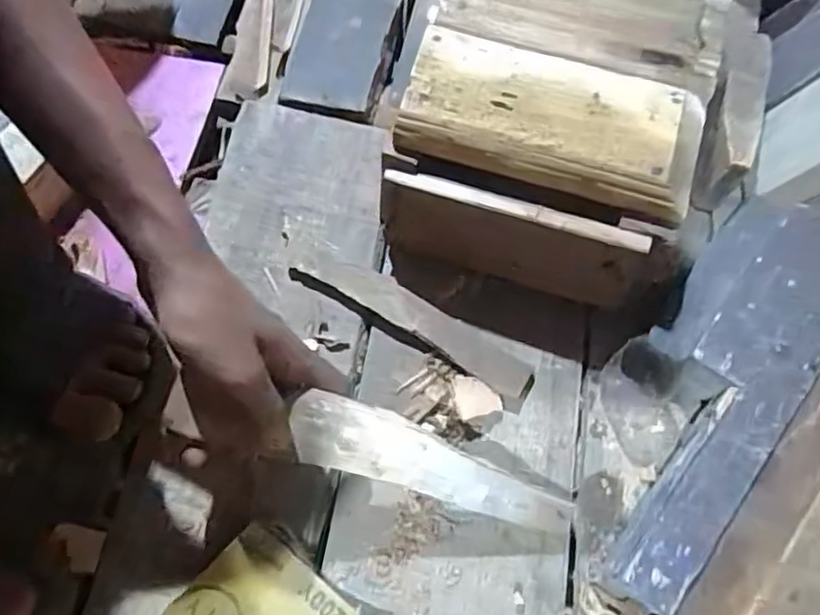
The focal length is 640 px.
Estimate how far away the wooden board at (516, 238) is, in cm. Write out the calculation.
Edges: (381, 205), (649, 279)
Real span ≈ 22.2 cm
Apparent span = √((649 − 381)² + (279 − 205)²) = 278 px
Depth = focal length × real span ÷ apparent span = 640 × 22.2 ÷ 278 = 51.1 cm
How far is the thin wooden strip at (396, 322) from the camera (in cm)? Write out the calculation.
Edges: (300, 256), (529, 393)
Real span ≈ 22.4 cm
Apparent span = √((529 − 300)² + (393 − 256)²) = 267 px
Depth = focal length × real span ÷ apparent span = 640 × 22.4 ÷ 267 = 53.7 cm
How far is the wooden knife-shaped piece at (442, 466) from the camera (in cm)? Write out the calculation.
Edges: (288, 419), (574, 508)
Real span ≈ 20.4 cm
Apparent span = √((574 − 288)² + (508 − 419)²) = 300 px
Depth = focal length × real span ÷ apparent span = 640 × 20.4 ÷ 300 = 43.5 cm
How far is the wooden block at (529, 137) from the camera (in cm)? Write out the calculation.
Edges: (409, 82), (695, 164)
Real span ≈ 22.3 cm
Apparent span = √((695 − 409)² + (164 − 82)²) = 298 px
Depth = focal length × real span ÷ apparent span = 640 × 22.3 ÷ 298 = 47.9 cm
